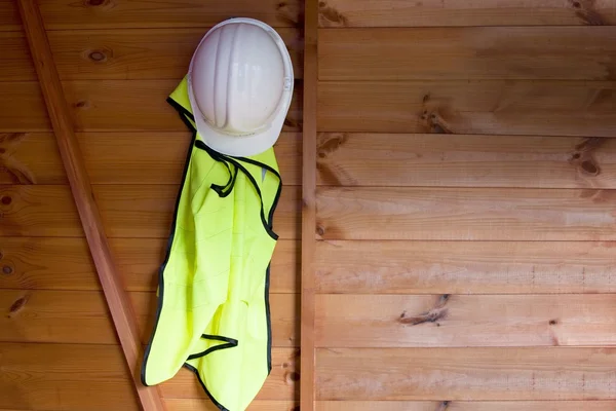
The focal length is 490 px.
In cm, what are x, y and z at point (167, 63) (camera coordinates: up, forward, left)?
(41, 141, 40)

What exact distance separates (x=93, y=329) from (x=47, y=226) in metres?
0.34

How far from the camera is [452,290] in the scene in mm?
1446

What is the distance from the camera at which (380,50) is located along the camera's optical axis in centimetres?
139

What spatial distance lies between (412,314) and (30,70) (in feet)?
4.41

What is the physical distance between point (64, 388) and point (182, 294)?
56 cm

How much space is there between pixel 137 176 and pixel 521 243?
1149 mm

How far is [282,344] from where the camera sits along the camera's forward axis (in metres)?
1.48

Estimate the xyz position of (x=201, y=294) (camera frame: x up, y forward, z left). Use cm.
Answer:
(-24, 129, 28)

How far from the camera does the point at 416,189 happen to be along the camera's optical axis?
1.42m

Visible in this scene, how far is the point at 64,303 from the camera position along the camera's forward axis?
59.2 inches

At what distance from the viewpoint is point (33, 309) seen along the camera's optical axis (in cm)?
151

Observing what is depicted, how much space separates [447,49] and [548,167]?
1.47ft

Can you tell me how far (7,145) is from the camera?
1462 millimetres

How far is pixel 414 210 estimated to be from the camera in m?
1.43

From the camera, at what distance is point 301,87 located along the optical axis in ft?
4.56

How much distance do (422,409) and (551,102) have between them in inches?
38.8

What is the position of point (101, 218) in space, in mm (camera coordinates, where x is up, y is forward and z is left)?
(-38, 1458, 619)
